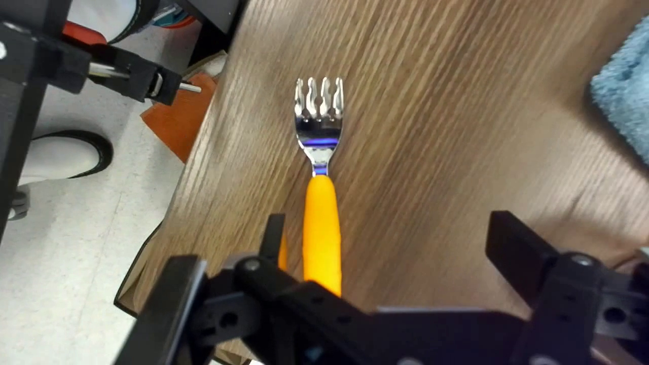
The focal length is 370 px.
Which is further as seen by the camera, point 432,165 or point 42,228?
point 42,228

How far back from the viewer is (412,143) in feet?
0.714

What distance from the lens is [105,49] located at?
198mm

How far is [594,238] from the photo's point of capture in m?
0.240

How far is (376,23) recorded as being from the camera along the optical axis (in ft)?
0.658

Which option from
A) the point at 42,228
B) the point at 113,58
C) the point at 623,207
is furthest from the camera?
the point at 42,228

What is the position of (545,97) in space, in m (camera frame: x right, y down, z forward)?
(0.129, -0.050, 0.217)

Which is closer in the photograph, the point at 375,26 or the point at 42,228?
the point at 375,26

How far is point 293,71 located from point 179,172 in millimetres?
754

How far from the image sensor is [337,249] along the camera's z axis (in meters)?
0.200

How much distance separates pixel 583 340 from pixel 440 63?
0.546ft

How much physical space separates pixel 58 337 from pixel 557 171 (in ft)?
3.881

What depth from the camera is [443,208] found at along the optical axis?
0.228 meters

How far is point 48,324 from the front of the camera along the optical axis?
0.956m

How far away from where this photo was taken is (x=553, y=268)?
114 millimetres

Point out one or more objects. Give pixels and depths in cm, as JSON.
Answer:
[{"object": "brown wood-grain table", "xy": [416, 152], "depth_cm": 21.9}]

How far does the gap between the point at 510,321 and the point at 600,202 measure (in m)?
0.193

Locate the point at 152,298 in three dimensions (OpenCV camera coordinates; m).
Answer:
(-0.045, 0.030, 0.098)
